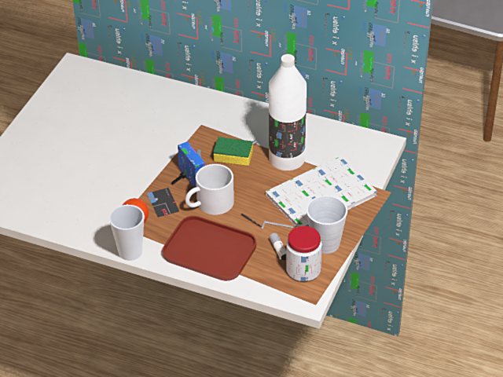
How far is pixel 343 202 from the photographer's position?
301.0 centimetres

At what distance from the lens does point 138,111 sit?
11.179ft

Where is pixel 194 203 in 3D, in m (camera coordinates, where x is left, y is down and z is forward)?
(0.133, 0.034, 3.135)

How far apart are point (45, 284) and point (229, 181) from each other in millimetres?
1187

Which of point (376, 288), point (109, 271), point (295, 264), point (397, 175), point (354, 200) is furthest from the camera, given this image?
point (109, 271)

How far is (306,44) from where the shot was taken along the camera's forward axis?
3.353 m

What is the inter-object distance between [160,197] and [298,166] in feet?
1.126

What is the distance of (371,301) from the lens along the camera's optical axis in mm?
3914

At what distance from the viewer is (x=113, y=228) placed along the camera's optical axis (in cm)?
296.8

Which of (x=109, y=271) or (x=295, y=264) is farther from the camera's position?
(x=109, y=271)

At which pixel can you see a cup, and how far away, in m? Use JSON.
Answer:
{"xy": [328, 221], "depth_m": 3.066}

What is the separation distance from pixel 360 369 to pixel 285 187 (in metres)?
0.912

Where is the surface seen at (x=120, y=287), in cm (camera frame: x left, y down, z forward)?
(40.3, 30.4, 412.9)

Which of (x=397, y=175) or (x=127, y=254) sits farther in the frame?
(x=397, y=175)

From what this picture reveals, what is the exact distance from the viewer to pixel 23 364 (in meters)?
3.920

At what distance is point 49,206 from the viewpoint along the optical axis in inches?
124.77

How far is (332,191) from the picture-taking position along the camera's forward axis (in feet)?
10.406

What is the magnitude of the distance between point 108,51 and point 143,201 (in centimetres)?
68.5
